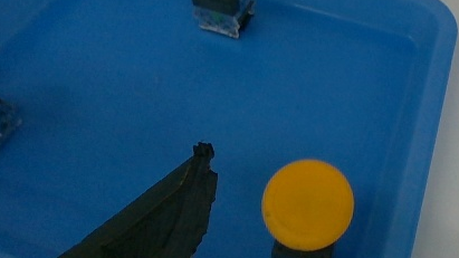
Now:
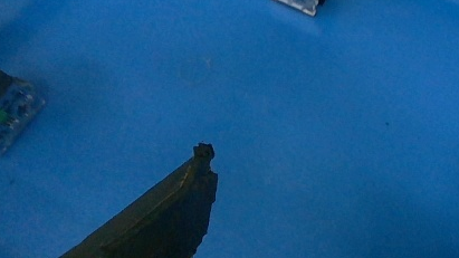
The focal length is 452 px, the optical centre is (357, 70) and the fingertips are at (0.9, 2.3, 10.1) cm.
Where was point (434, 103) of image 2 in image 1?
[332, 91]
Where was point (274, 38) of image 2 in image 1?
[207, 57]
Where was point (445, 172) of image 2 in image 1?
[342, 135]
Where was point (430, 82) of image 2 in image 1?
[328, 77]
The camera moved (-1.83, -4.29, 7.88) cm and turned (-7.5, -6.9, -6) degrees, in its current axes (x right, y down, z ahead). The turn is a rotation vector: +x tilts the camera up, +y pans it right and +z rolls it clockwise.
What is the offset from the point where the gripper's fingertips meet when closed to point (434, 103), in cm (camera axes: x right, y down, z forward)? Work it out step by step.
Match in image 1: (332, 91)
Lens distortion: small
Corrected for the turn = (332, 91) rotated by (7.5, 6.9, 6) degrees = (388, 32)
Disparity in y = 32 - 103 = -71 px
Pixels from centre = 32 - 70 = -38 px
Depth = (focal length · move down - pixels from centre · move ahead) / disparity = (452 · (-4.29) - (-38) · 7.88) / (-71) = (-1939.08 - (-299.44)) / (-71) = -1639.64 / (-71) = 23.1 cm
Right of the camera = (x - centre x) · depth / focal length = (434 - 357) · 23.1 / 452 = 3.9 cm
Down from the camera = (y - centre y) · depth / focal length = (103 - 70) · 23.1 / 452 = 1.7 cm
Offset = (right, down, depth) - fingertips = (3.9, 1.7, 23.1) - (0.9, 2.3, 10.1) = (3.0, -0.6, 13.0) cm
Is that point where the fingertips would close? no
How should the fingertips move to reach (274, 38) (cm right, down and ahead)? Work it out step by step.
Match in image 1: (207, 57)
Lens distortion: small
Corrected for the turn = (207, 57) rotated by (7.5, 6.9, 6) degrees = (269, -14)
Disparity in y = -14 - 38 = -52 px
Pixels from centre = -14 - 70 = -84 px
Depth = (focal length · move down - pixels from centre · move ahead) / disparity = (452 · (-4.29) - (-84) · 7.88) / (-52) = (-1939.08 - (-661.92)) / (-52) = -1277.16 / (-52) = 24.6 cm
Right of the camera = (x - centre x) · depth / focal length = (274 - 357) · 24.6 / 452 = -4.5 cm
Down from the camera = (y - centre y) · depth / focal length = (38 - 70) · 24.6 / 452 = -1.7 cm
Offset = (right, down, depth) - fingertips = (-4.5, -1.7, 24.6) - (0.9, 2.3, 10.1) = (-5.4, -4.0, 14.5) cm
Is that point where the fingertips would close? no
